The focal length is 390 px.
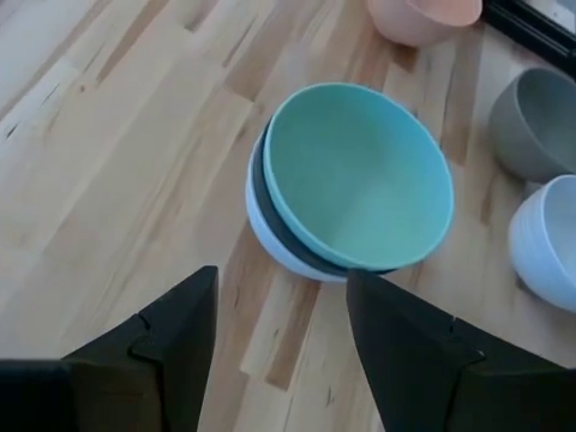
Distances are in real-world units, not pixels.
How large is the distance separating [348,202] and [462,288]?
0.188m

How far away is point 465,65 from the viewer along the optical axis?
58.6cm

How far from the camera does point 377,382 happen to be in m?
0.088

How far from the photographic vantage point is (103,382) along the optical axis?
4.4 centimetres

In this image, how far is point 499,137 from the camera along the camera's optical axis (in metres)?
0.493

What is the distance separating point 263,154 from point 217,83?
0.174m

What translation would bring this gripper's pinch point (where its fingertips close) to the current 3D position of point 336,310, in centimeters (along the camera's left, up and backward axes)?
(-4.4, -6.7, -25.3)

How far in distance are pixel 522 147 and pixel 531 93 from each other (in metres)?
0.111

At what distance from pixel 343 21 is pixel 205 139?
0.914ft

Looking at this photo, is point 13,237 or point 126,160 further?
point 126,160

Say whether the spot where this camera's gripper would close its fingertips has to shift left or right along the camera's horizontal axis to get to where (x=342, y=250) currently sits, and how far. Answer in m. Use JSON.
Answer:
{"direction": "right", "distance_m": 0.042}

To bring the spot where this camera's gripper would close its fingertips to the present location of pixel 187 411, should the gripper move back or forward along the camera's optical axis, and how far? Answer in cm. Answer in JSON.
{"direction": "back", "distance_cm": 3.4}

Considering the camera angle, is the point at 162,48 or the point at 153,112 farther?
the point at 162,48

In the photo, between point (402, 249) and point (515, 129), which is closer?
point (402, 249)

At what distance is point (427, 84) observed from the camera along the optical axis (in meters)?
0.537

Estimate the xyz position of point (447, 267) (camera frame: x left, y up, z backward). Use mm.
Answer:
(-170, -55, -433)

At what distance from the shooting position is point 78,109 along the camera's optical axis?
13.19 inches

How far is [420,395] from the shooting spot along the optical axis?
0.069 meters

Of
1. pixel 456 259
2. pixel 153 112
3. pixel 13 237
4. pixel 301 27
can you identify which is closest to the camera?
pixel 13 237

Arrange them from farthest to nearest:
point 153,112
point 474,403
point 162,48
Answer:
point 162,48
point 153,112
point 474,403

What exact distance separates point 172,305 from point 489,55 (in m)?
0.686

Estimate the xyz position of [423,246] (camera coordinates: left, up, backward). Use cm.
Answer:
(-9.5, -2.2, -28.5)

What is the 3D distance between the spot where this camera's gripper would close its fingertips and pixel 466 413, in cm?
5.9

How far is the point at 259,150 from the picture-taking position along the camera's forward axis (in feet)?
0.923

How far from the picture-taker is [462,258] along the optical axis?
44.6 cm

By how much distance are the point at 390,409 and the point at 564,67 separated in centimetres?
80.3

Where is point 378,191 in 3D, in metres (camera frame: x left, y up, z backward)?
(-0.077, 0.021, -0.342)
